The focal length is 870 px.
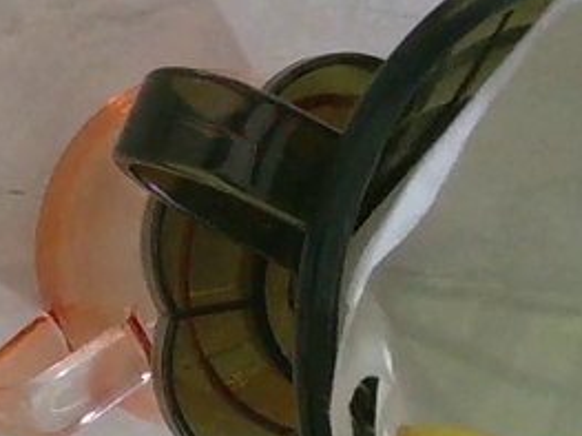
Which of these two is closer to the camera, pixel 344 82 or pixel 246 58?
pixel 344 82

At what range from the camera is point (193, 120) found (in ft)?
0.348

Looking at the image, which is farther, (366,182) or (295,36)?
(295,36)

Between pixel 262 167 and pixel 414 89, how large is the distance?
2.1cm

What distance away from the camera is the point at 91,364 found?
184 mm

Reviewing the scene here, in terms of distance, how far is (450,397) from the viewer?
172mm

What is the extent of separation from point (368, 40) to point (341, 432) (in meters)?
0.213

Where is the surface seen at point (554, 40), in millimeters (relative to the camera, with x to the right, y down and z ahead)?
(34, -23, 116)

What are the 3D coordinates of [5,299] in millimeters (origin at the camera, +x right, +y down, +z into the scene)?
(-81, 23, 242)

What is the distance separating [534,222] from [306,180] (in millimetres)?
69

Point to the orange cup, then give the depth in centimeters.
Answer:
[67,248], 24.3 centimeters

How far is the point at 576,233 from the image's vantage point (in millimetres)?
160

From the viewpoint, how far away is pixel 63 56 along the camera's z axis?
0.814ft

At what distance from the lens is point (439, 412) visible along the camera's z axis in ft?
0.564

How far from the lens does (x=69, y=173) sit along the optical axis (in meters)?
0.244

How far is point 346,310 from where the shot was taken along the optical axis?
102 millimetres

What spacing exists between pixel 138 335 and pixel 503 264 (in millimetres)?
77
